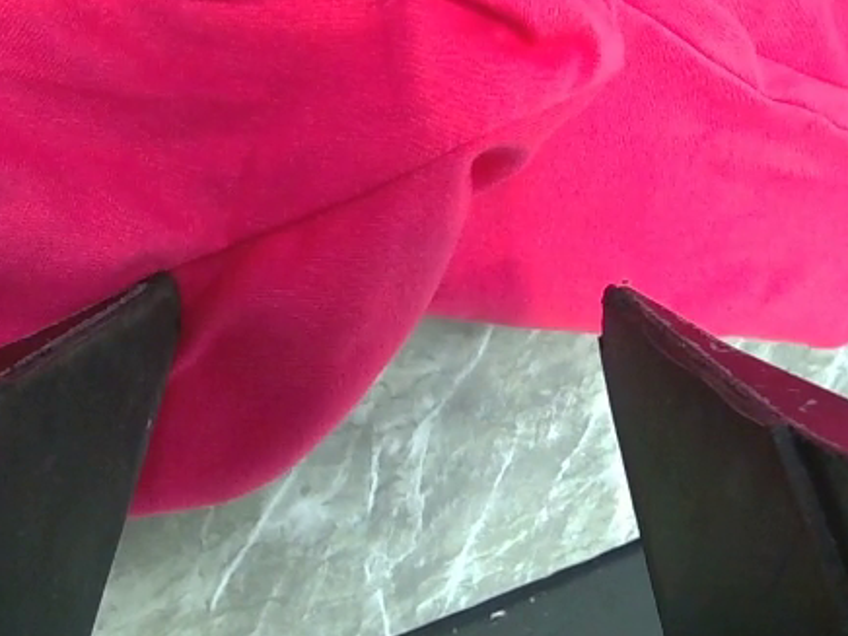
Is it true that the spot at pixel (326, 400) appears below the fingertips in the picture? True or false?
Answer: true
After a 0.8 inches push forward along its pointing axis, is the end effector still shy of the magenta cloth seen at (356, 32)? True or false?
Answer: true
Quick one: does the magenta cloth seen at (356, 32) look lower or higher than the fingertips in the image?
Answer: higher
